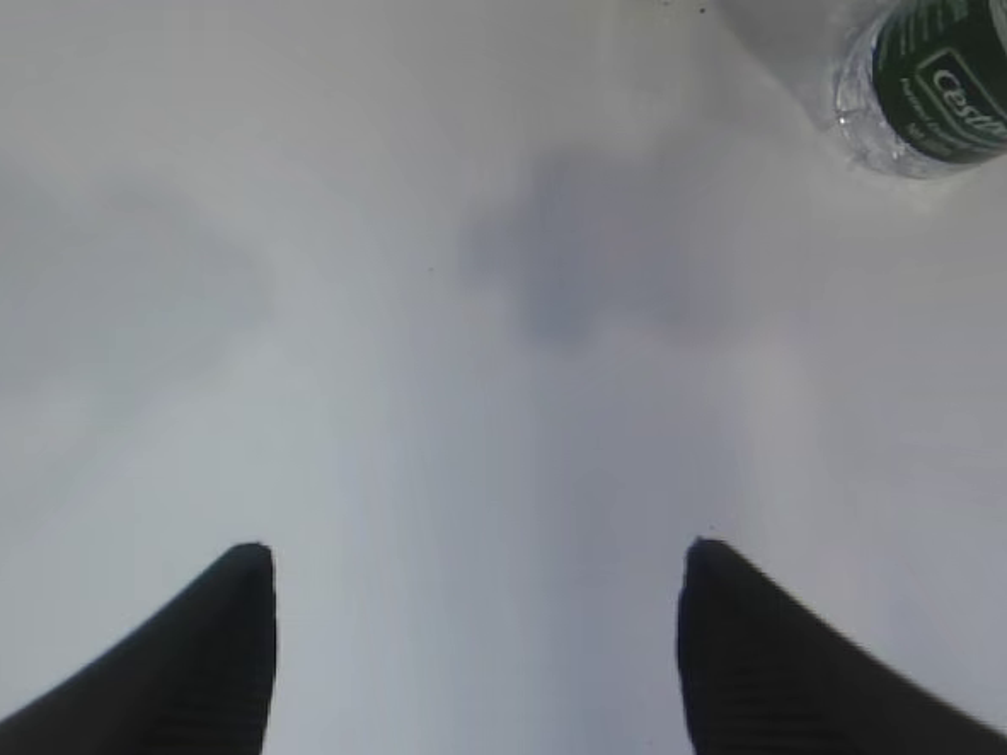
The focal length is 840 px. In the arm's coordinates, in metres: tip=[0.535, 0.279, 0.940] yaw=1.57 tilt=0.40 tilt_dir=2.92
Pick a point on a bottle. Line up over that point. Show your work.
Bottle: at (922, 77)
Spot straight below the gripper: (426, 483)
Error right in the picture ~ 0.141 m
Error up in the picture ~ 0.123 m
Picture right, in the arm's axes = (cos(yaw), sin(yaw)) = (cos(1.57), sin(1.57)) = (0.001, 1.000)
Picture up, in the arm's axes = (-sin(yaw), cos(yaw)) = (-1.000, 0.001)
Move = error right * picture right + error up * picture up = 0.141 * (0.001, 1.000) + 0.123 * (-1.000, 0.001) = (-0.123, 0.141) m
New position = tip + move = (0.535, 0.279) + (-0.123, 0.141) = (0.412, 0.420) m
Distance to move = sqrt((-0.123)**2 + 0.141**2) = 0.187 m
Lined up before the move (within 0.02 m)? 0.187 >= 0.02, so no
